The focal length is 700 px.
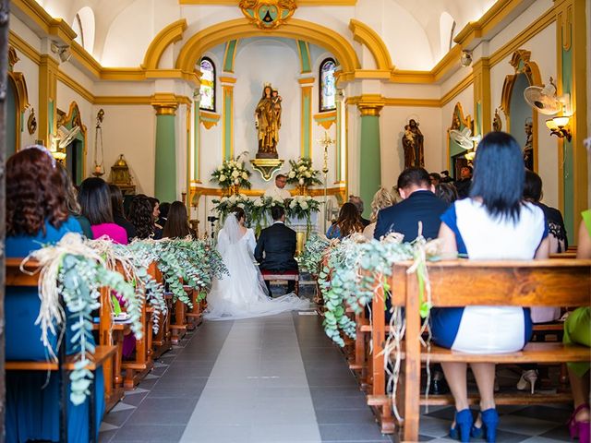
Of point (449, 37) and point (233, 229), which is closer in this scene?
point (233, 229)

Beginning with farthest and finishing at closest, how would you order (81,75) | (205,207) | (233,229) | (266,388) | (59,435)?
(205,207) > (81,75) > (233,229) > (266,388) > (59,435)

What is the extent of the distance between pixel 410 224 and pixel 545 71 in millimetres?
5700

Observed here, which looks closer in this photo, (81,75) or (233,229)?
(233,229)

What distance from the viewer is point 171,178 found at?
14.8m

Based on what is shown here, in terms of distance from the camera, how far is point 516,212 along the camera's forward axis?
3414 mm

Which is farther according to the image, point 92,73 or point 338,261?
point 92,73

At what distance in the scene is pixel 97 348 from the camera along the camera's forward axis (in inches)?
141

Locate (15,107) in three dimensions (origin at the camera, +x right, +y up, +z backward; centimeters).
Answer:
(-427, 174, -1062)

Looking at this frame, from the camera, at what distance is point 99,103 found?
1491 cm

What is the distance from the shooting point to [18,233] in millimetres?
3264

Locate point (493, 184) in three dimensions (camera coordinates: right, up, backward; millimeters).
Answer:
(955, 180, -3359)

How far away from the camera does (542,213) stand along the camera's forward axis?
11.6ft

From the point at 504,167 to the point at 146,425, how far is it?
8.09 feet

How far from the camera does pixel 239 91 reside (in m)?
20.1

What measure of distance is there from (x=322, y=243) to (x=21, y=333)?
19.0 feet

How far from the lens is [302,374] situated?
5543 millimetres

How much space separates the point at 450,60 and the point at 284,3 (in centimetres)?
374

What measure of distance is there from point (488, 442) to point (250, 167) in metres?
16.5

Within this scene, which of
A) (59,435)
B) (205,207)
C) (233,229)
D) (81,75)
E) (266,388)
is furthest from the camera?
(205,207)

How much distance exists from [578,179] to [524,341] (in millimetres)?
5223

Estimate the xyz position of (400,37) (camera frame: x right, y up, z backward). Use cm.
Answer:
(226, 397, -1501)

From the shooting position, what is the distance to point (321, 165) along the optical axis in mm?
19266
